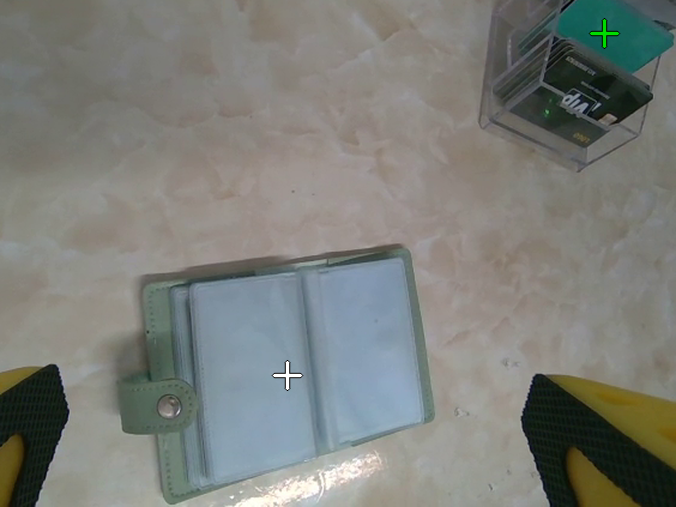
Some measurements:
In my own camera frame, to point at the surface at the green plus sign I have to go up.
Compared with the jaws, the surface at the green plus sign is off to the right.
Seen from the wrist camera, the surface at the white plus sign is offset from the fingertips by 0.4 cm left.
